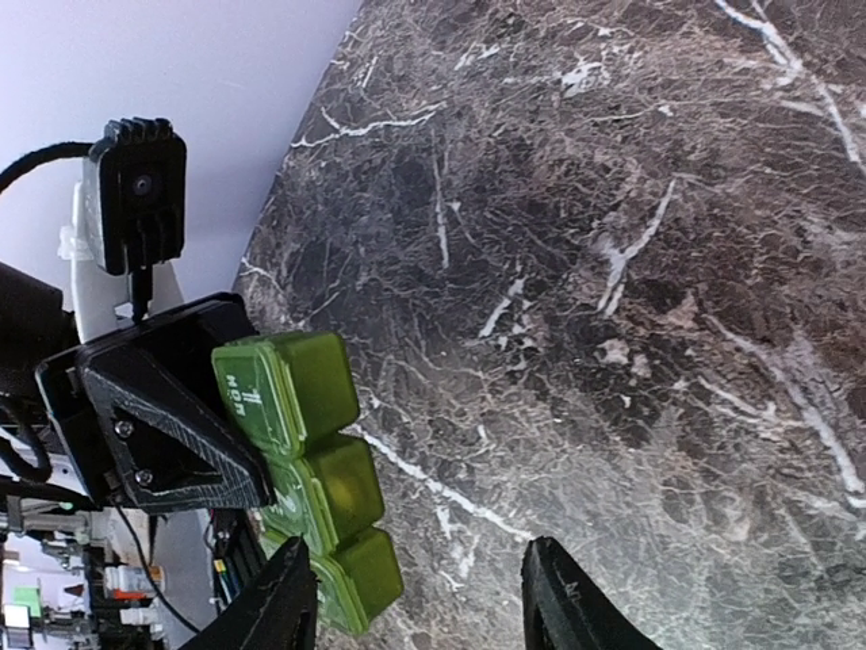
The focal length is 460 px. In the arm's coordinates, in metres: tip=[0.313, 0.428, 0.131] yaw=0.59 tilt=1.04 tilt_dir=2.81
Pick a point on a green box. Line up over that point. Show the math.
Green box: pixel (287, 386)
Where the gripper would land: (627, 508)
Offset right in the image ≈ -0.020 m
Offset up in the image ≈ 0.040 m
Image right, in the arm's axes = (cos(yaw), sin(yaw)) = (cos(0.59), sin(0.59)) = (0.831, 0.556)
Image up, in the arm's axes = (-sin(yaw), cos(yaw)) = (-0.556, 0.831)
Move = offset right * image right + offset up * image up = -0.020 * (0.831, 0.556) + 0.040 * (-0.556, 0.831) = (-0.039, 0.022) m
Target = tip + move = (0.313, 0.428) + (-0.039, 0.022) = (0.274, 0.450) m
Length of the move = sqrt((-0.039)^2 + 0.022^2) = 0.045 m
Lined up to begin with (within 0.02 m)? 0.045 >= 0.02, so no
